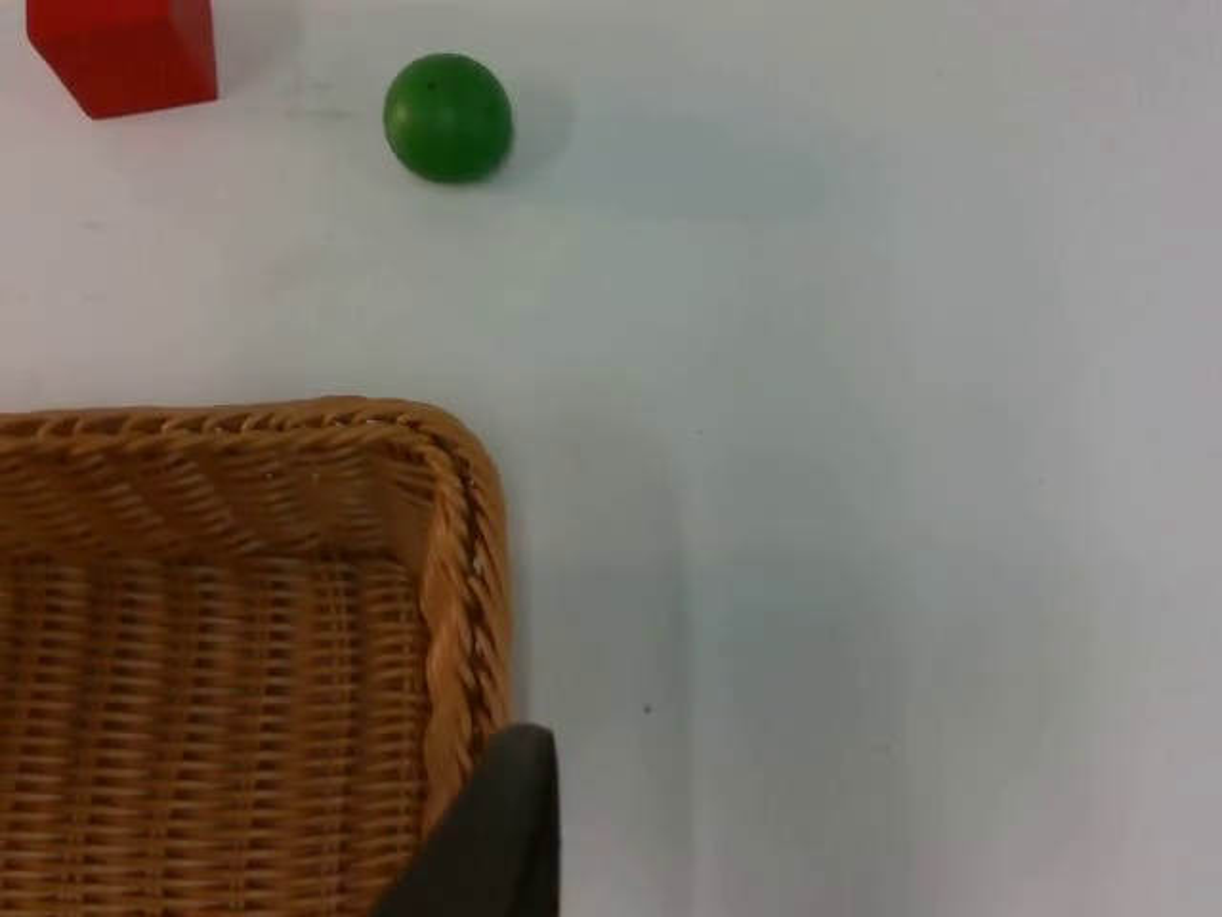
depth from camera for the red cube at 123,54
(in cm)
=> 41.5 cm
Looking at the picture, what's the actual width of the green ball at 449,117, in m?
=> 0.045 m
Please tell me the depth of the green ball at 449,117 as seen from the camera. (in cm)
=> 40.2 cm
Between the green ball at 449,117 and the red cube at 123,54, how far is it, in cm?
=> 12.0 cm
